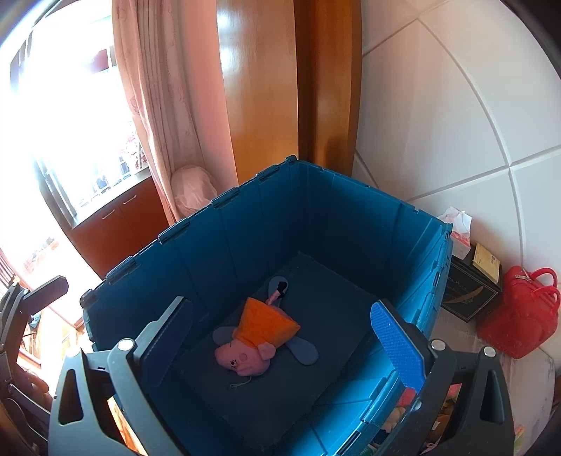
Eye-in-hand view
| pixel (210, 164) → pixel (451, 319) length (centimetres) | 139.8 |
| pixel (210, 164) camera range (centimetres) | 122.0 |
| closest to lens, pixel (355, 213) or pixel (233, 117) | pixel (355, 213) |
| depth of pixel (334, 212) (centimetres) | 50.7 |
